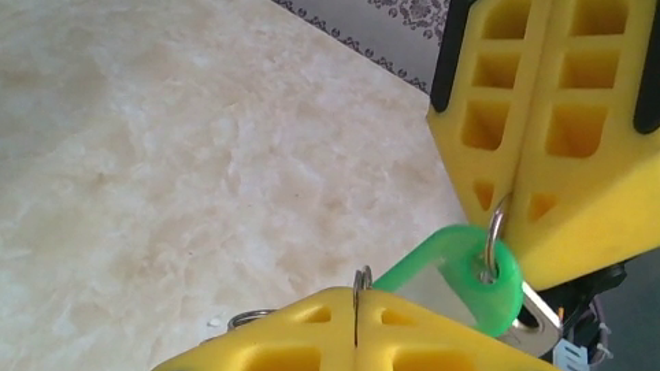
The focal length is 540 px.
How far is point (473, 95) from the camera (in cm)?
11.7
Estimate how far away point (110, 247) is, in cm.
41.3
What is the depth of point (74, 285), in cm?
38.2
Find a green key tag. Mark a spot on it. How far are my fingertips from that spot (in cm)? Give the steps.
Where the fingertips would meet: at (356, 318), depth ≈ 9.4 cm
Green key tag: at (441, 274), depth ≈ 10.2 cm
Forward = object depth - fingertip depth = 10.2 - 9.4 = 0.8 cm
Right of the fingertips ≈ 1.6 cm
Down from the fingertips ≈ -0.5 cm
Straight-line distance = sqrt(forward^2 + right^2 + down^2) = sqrt(0.8^2 + 1.6^2 + (-0.5)^2) = 1.9 cm
